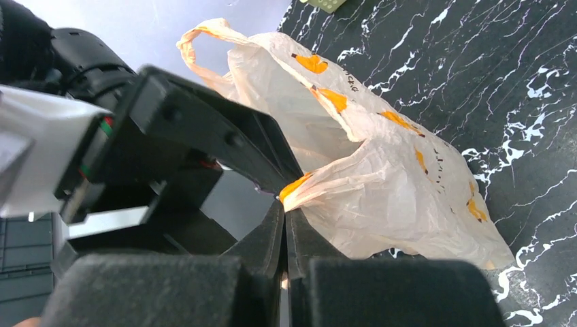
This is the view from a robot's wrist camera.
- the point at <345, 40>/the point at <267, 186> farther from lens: The point at <345, 40>.
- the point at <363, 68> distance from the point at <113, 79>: 20 inches.
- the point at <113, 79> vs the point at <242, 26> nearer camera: The point at <113, 79>.
